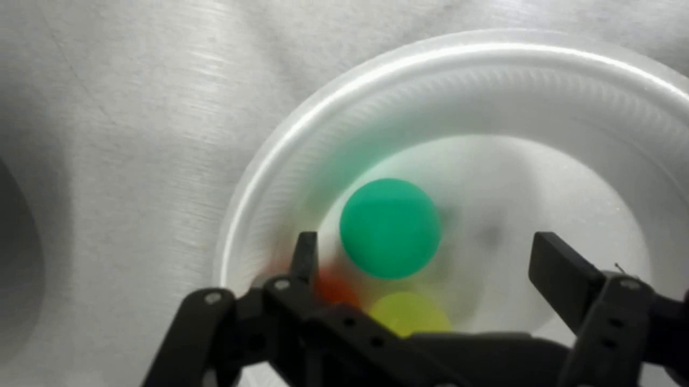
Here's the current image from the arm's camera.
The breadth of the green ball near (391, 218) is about 4.3 cm.
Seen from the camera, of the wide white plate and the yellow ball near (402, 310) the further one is the yellow ball.
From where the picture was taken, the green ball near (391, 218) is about 16.8 cm away.
